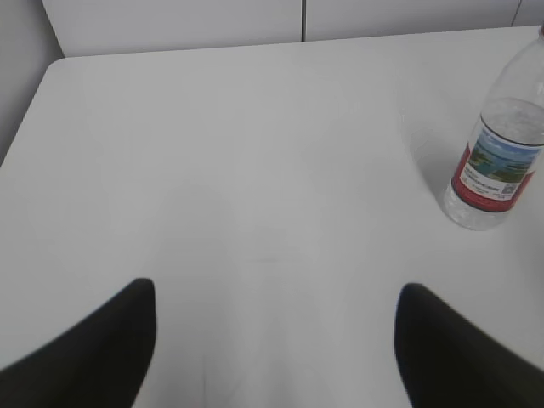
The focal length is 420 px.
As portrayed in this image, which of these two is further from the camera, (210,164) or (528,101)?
(210,164)

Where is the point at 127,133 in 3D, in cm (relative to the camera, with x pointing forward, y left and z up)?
(55.7, 19.3, 7.6)

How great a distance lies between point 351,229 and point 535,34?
52.2 cm

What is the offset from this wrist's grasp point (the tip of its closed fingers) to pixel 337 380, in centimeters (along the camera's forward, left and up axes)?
(21.7, -5.0, -11.7)

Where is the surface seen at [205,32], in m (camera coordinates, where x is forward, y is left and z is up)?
(0.700, 0.111, 0.262)

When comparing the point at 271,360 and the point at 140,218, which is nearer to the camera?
the point at 271,360

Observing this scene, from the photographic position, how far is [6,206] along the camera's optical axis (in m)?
0.476

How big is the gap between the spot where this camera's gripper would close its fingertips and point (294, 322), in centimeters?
26.5

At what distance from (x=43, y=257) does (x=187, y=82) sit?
1.066 feet

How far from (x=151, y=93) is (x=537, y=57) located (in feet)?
1.579

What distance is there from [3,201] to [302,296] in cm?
35.7

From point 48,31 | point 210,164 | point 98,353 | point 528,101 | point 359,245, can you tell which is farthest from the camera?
point 48,31

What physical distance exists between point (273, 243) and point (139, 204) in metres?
0.161

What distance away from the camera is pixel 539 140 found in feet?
1.109

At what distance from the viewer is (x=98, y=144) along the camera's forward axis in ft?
1.784

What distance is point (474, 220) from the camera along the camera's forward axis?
420 millimetres

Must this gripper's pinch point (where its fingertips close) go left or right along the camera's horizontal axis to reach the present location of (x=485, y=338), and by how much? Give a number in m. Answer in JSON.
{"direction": "right", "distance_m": 0.043}

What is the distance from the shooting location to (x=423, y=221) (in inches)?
17.36

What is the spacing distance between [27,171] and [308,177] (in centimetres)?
34.2

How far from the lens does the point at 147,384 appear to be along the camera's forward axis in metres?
0.341

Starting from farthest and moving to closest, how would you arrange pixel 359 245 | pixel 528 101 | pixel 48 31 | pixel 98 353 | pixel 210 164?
pixel 48 31 > pixel 210 164 > pixel 359 245 > pixel 528 101 > pixel 98 353

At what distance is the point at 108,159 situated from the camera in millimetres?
523

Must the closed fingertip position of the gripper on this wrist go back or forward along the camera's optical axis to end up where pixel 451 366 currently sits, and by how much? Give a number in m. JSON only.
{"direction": "back", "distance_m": 0.032}

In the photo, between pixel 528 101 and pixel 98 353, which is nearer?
pixel 98 353

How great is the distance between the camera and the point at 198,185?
487 millimetres

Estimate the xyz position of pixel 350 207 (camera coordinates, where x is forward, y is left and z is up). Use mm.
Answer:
(457, -86, -19)

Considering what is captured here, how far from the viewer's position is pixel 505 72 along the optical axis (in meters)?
0.349
